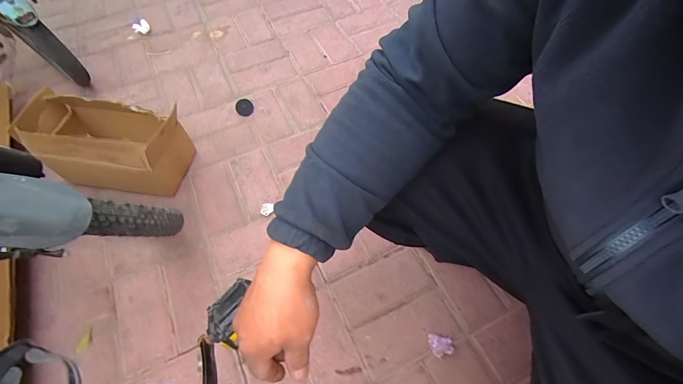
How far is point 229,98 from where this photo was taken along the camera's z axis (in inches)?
35.94

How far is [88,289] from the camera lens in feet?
2.176

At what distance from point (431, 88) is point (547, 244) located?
0.221 meters

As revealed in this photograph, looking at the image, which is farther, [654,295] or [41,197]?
[41,197]

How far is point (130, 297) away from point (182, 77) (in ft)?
2.074

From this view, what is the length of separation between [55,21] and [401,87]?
1152 mm

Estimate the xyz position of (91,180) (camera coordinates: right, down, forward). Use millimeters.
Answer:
(-563, -27, 740)

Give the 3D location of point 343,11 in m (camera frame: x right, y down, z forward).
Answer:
(0.007, -0.614, 1.113)

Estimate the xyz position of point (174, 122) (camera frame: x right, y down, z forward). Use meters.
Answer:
(-0.357, -0.149, 0.702)

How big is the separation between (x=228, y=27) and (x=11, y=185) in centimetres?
90.7

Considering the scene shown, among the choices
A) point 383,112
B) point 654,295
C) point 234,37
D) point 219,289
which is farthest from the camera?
point 234,37

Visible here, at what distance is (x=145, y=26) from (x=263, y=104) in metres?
0.526

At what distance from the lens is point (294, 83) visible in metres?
0.946

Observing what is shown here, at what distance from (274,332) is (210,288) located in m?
0.394

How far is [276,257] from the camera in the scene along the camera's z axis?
31.3 cm

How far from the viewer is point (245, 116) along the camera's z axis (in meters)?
0.892

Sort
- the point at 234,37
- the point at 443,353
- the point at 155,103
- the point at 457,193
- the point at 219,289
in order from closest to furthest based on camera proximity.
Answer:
the point at 457,193
the point at 443,353
the point at 219,289
the point at 155,103
the point at 234,37

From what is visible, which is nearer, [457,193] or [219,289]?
[457,193]

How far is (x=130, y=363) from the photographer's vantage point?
23.25 inches

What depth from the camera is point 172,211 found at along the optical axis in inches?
21.72

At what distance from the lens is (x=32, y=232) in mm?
313

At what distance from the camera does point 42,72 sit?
0.945 meters
